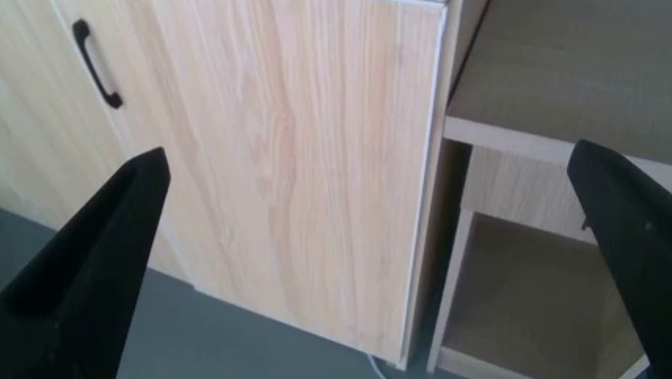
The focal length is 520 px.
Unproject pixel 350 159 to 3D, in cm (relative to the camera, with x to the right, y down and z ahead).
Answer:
(1.5, -3.2, 57.3)

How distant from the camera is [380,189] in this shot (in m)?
0.583

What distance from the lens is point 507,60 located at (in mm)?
512

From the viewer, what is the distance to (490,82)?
494mm

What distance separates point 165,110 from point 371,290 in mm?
384

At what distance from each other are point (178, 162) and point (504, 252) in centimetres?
61.9

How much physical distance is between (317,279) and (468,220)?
30.0cm

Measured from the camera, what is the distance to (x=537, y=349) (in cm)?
87.2

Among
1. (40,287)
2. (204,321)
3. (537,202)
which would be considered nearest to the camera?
(40,287)

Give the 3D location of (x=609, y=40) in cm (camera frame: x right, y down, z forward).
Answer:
(27.6, -15.1, 52.5)

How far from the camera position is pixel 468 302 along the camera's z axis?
0.923m

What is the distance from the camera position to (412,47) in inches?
16.92

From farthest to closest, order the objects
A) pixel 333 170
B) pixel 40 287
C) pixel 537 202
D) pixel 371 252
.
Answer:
pixel 371 252, pixel 333 170, pixel 537 202, pixel 40 287

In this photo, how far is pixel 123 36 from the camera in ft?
1.913

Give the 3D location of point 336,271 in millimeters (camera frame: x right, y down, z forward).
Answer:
(-1, 122, 762)

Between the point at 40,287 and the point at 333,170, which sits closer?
the point at 40,287

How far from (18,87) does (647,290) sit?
944mm

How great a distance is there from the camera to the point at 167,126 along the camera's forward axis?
69.3cm

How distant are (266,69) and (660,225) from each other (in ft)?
1.490

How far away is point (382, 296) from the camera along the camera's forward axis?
754 millimetres

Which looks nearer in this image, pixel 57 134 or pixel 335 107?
pixel 335 107

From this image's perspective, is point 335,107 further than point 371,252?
No
